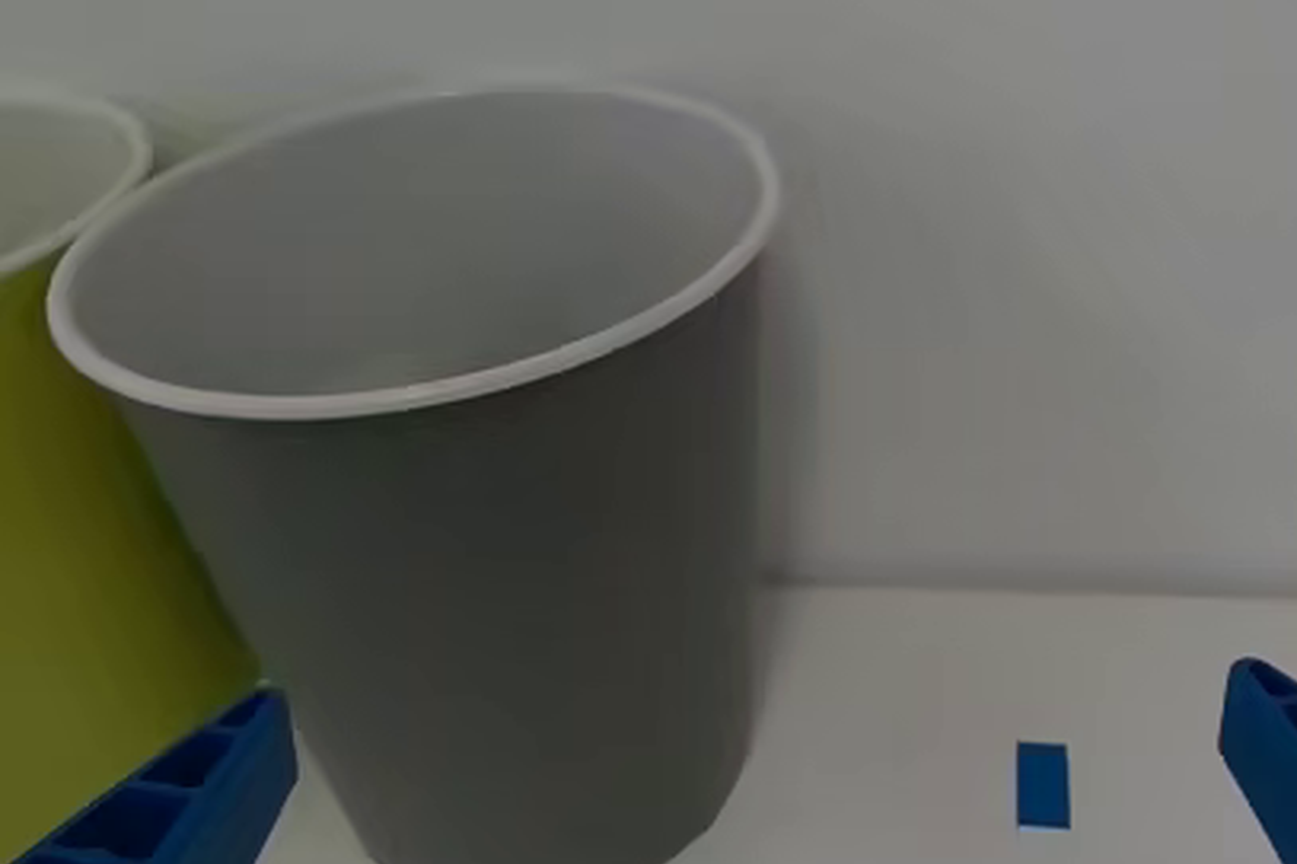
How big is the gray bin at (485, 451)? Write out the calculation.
Actual span ≈ 27.2 cm
Edge pixels: (382, 863), (422, 95)
Apparent span = √((422 − 382)² + (863 − 95)²) = 769 px
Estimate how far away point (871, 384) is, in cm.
50.4
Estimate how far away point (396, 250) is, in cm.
47.4
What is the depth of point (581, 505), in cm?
32.8
